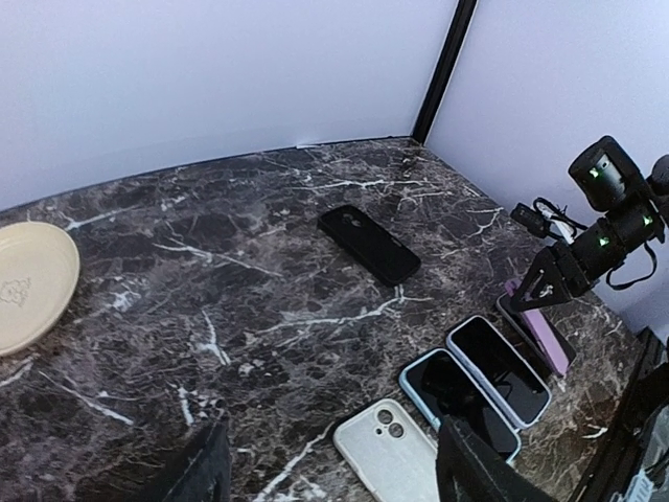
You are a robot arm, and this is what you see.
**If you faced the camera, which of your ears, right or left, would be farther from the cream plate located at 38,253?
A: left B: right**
A: left

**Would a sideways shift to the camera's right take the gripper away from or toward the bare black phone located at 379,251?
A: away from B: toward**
B: toward

